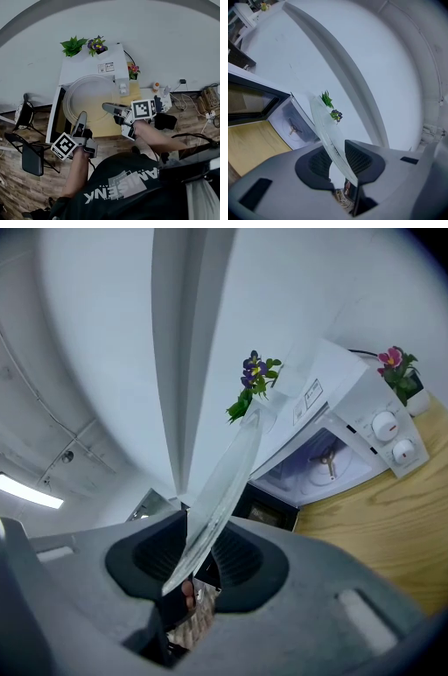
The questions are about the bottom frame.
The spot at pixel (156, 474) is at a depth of 212 cm.
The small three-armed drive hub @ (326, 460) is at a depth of 40 cm.
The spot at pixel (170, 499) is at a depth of 287 cm.
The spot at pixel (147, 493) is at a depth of 272 cm.
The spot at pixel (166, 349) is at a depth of 42 cm.
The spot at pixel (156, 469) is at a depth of 176 cm.
